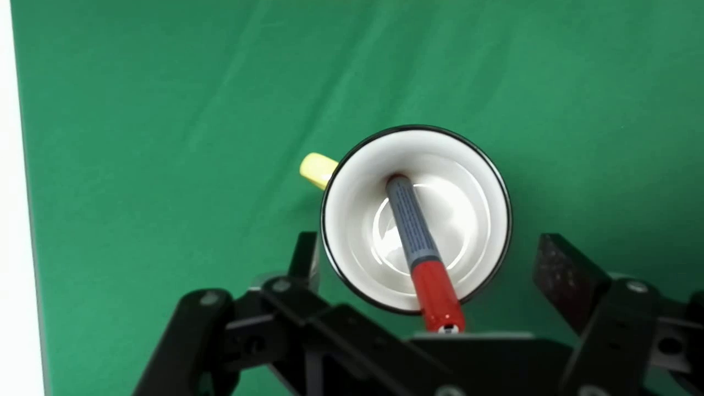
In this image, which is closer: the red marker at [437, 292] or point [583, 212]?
the red marker at [437, 292]
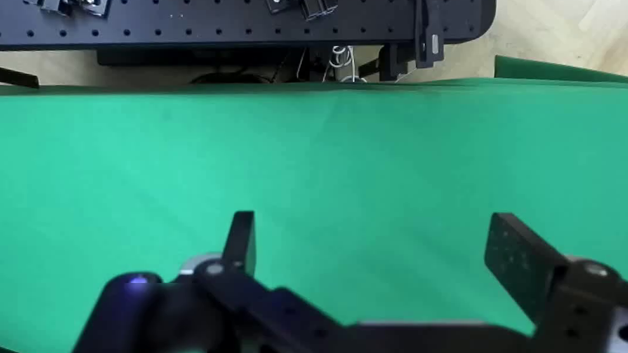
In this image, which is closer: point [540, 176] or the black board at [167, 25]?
the black board at [167, 25]
